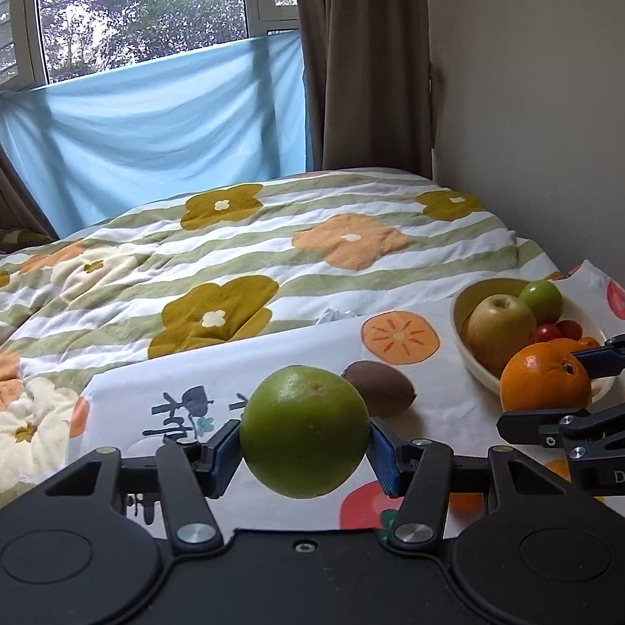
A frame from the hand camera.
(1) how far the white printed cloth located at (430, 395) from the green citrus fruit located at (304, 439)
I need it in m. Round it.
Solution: Best guess: 0.24 meters.
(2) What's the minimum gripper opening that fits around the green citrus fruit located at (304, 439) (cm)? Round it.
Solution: Around 4 centimeters, I'd say.
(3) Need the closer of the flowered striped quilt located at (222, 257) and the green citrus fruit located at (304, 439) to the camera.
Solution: That would be the green citrus fruit.
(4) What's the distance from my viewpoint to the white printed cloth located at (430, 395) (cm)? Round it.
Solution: That's 33 centimeters.
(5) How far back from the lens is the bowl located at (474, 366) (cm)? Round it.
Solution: It's roughly 30 centimeters from the lens.
